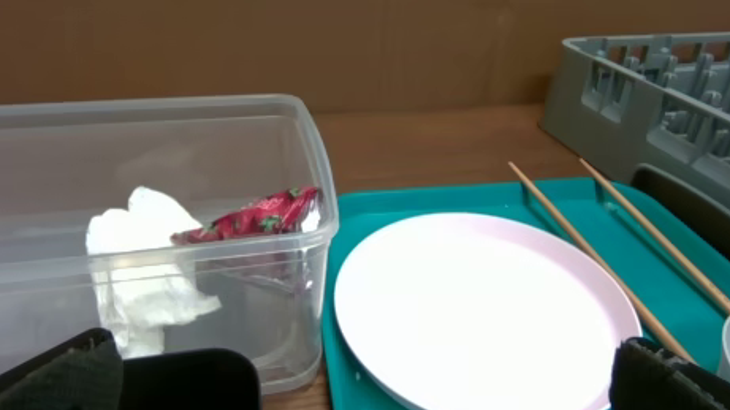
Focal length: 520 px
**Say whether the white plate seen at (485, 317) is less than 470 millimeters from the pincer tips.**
Yes.

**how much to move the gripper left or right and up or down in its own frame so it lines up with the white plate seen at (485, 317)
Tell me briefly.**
Move 75 millimeters to the right and 156 millimeters down.

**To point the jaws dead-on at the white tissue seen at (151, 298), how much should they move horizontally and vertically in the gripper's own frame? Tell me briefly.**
You'd move 100 millimeters to the left and 83 millimeters down.

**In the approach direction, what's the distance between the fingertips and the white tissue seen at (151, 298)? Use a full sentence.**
The axial distance from the jaws to the white tissue seen at (151, 298) is 117 millimeters.

